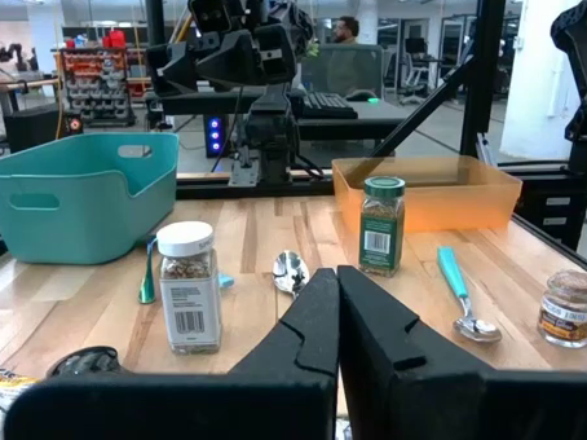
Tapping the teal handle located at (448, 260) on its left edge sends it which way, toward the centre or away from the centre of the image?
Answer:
Away from the centre.
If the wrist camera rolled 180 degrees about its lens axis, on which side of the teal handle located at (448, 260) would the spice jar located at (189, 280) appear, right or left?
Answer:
Right.
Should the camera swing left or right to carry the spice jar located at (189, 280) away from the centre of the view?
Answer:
Right.
